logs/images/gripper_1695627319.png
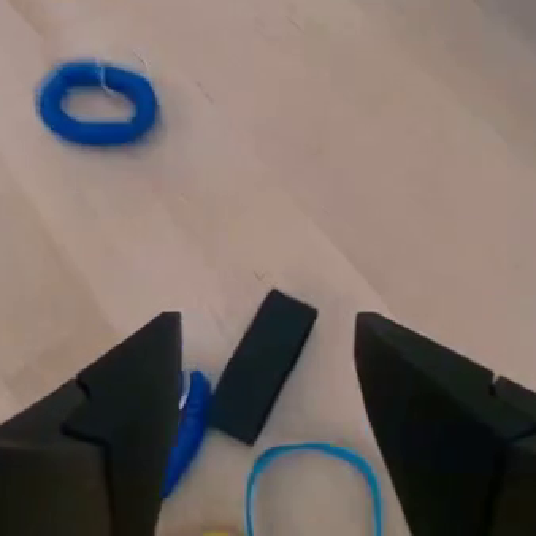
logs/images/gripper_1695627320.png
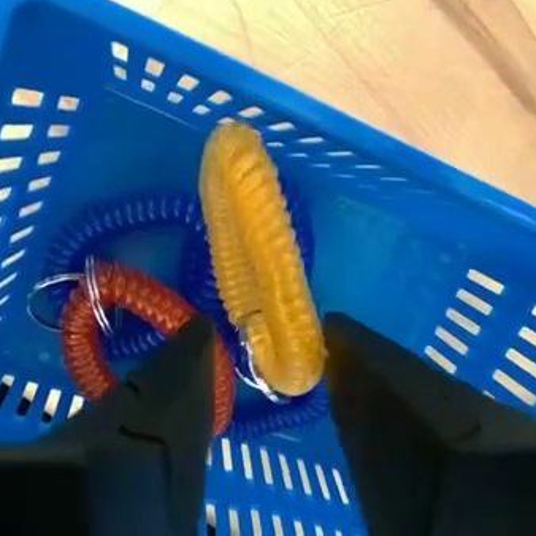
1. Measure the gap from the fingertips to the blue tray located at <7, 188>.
Around 65 mm to the blue tray located at <7, 188>.
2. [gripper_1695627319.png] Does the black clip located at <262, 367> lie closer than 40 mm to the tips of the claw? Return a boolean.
false
